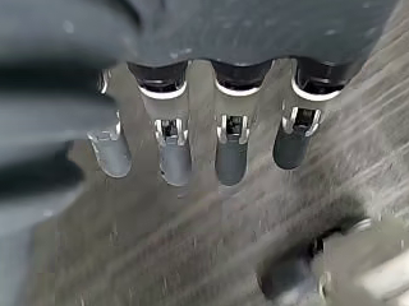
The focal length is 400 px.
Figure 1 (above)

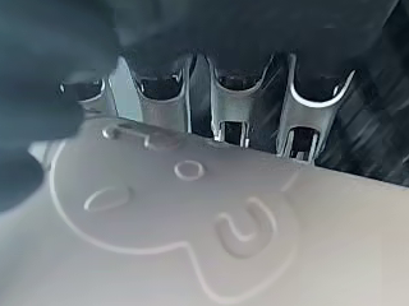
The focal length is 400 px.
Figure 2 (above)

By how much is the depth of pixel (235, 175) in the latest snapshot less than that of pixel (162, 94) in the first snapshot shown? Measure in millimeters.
64
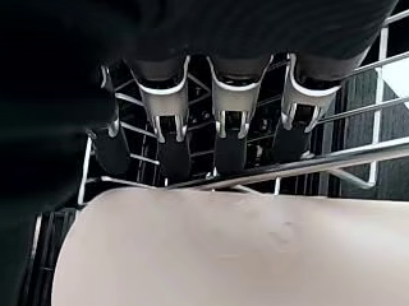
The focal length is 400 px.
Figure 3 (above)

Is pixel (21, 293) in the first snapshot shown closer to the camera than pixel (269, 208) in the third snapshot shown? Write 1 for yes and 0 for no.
1
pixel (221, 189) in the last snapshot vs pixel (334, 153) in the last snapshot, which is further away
pixel (221, 189) in the last snapshot
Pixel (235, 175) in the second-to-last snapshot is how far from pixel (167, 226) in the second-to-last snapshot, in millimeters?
19
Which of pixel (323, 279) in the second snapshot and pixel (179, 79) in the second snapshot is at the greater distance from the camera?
pixel (179, 79) in the second snapshot
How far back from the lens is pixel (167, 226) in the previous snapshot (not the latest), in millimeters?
76
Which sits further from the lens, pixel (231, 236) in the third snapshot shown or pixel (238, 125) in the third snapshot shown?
pixel (238, 125) in the third snapshot shown
